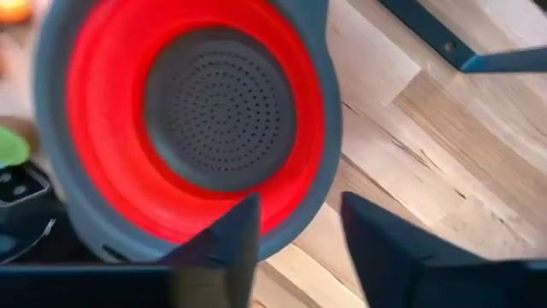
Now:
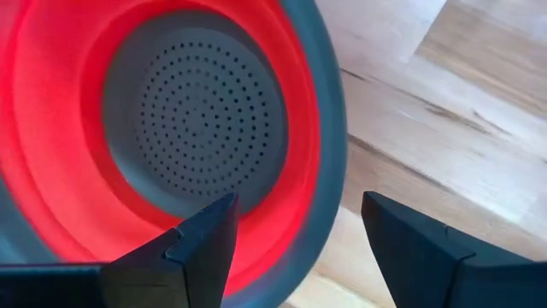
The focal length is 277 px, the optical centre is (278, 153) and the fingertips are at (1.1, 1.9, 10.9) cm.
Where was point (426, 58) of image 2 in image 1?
[399, 106]
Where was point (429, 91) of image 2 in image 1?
[396, 130]
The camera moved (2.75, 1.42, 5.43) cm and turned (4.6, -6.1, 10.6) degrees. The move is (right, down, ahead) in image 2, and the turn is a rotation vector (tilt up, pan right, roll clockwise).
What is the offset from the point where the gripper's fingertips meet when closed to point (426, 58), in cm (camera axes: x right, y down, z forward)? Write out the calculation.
In image 1: (399, 106)
Lens distortion: small
Without the rotation = (399, 106) rotated by (-4.6, 6.1, -10.6) degrees = (424, 102)
Parallax in y = 102 - 58 = 44 px
Pixels from centre = 102 - 153 = -51 px
Depth = (focal length * move down - pixels from centre * move ahead) / parallax = (277 * 1.42 - (-51) * 5.43) / 44 = (393.34 - (-276.93)) / 44 = 670.27 / 44 = 15.2 cm
Right of the camera = (x - centre x) * depth / focal length = (426 - 278) * 15.2 / 277 = 8.1 cm
Down from the camera = (y - centre y) * depth / focal length = (58 - 153) * 15.2 / 277 = -5.2 cm
From the fingertips = (right, down, depth) - fingertips = (8.1, -5.2, 15.2) - (1.1, 1.9, 10.9) = (7.0, -7.1, 4.3) cm
Between the fingers? no
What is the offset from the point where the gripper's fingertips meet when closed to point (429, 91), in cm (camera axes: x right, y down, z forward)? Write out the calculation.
In image 1: (396, 130)
Lens distortion: small
Without the rotation = (396, 130) rotated by (-4.6, 6.1, -10.6) degrees = (427, 127)
Parallax in y = 127 - 91 = 36 px
Pixels from centre = 127 - 153 = -26 px
Depth = (focal length * move down - pixels from centre * move ahead) / parallax = (277 * 1.42 - (-26) * 5.43) / 36 = (393.34 - (-141.18)) / 36 = 534.52 / 36 = 14.8 cm
Right of the camera = (x - centre x) * depth / focal length = (429 - 278) * 14.8 / 277 = 8.1 cm
Down from the camera = (y - centre y) * depth / focal length = (91 - 153) * 14.8 / 277 = -3.3 cm
From the fingertips = (right, down, depth) - fingertips = (8.1, -3.3, 14.8) - (1.1, 1.9, 10.9) = (7.0, -5.2, 3.9) cm
Between the fingers? no
